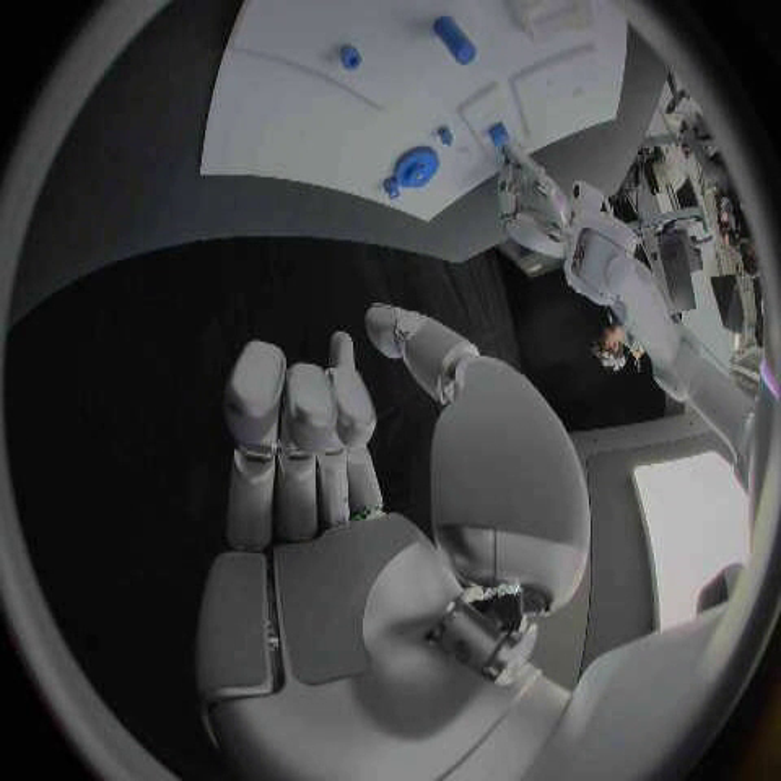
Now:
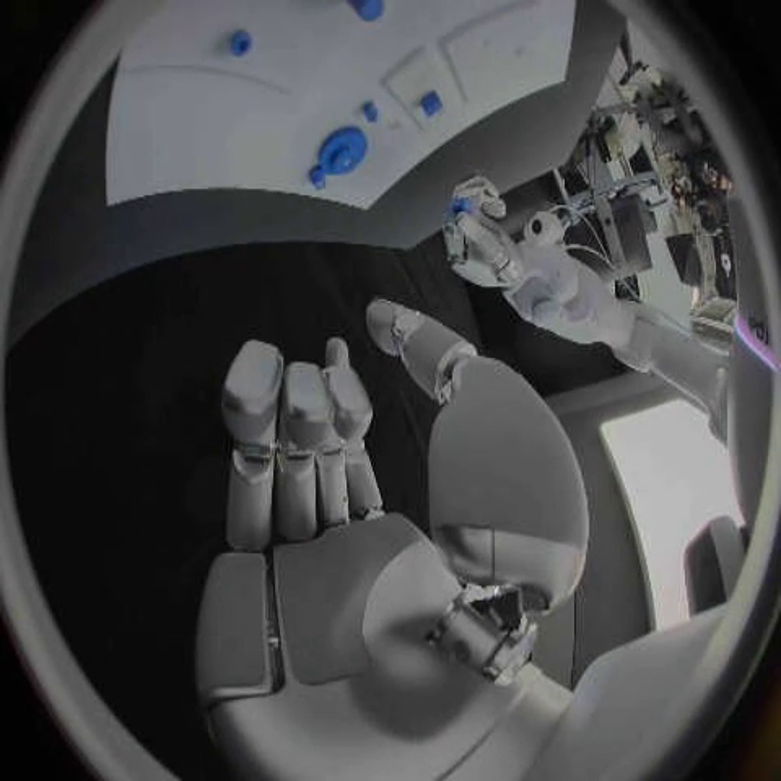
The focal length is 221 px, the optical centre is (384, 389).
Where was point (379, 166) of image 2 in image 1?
[446, 185]
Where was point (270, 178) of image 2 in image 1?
[351, 182]
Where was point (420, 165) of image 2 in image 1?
[482, 187]
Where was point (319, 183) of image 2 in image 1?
[393, 193]
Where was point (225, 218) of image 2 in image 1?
[304, 211]
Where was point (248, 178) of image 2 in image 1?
[332, 178]
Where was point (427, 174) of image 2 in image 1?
[486, 196]
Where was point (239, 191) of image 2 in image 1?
[322, 188]
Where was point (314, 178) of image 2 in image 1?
[389, 188]
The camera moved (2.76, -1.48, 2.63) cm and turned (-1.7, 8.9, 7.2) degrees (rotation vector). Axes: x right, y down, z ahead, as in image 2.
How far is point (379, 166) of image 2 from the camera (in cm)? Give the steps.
In image 1: (446, 185)
Lens distortion: too large to triangulate
Depth: about 26.8 cm
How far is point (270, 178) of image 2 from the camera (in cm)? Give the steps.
In image 1: (351, 182)
Lens distortion: too large to triangulate
Depth: about 19.1 cm
